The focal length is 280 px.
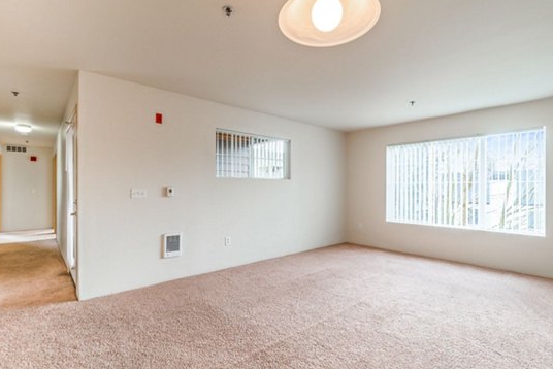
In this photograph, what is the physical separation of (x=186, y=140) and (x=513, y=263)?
5033 millimetres

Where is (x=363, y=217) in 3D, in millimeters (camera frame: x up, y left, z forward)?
(-714, -1871, 5904)

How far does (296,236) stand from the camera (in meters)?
5.28

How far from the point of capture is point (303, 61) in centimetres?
276

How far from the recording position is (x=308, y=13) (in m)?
1.49

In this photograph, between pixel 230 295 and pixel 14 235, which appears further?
pixel 14 235

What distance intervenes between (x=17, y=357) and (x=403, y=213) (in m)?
5.51

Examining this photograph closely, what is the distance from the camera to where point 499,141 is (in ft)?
13.8

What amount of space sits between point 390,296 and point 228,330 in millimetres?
1845

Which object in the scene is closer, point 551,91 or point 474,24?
point 474,24

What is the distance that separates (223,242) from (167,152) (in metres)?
1.55

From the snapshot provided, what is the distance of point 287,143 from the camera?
17.1ft

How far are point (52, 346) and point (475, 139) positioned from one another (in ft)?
19.0

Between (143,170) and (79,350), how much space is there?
6.51ft

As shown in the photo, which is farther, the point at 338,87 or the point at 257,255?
the point at 257,255

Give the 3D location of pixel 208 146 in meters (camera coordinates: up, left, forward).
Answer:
(0.55, 0.98, 4.08)

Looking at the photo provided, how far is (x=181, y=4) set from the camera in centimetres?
192

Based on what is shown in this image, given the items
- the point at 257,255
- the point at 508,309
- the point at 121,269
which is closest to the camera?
the point at 508,309

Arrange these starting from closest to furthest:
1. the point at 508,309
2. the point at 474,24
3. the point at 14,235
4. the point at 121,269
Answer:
the point at 474,24
the point at 508,309
the point at 121,269
the point at 14,235

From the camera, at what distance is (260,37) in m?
2.33

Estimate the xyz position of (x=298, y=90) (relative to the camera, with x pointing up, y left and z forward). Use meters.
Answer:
(1.22, -0.29, 3.59)

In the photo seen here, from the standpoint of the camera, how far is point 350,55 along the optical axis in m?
2.59

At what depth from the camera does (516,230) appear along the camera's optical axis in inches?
159
